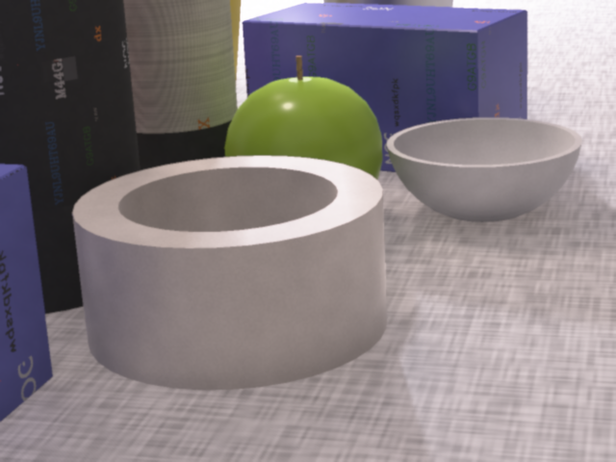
* **the bowl at <484, 183> distance from lens:** 52.4 cm.
* **closer: pixel <206, 78> or pixel <337, 331>:** Pixel <337, 331>.
* **pixel <291, 412> camera range:** 38.9 cm.
* **estimated depth of pixel <189, 437>:** 37.7 cm.
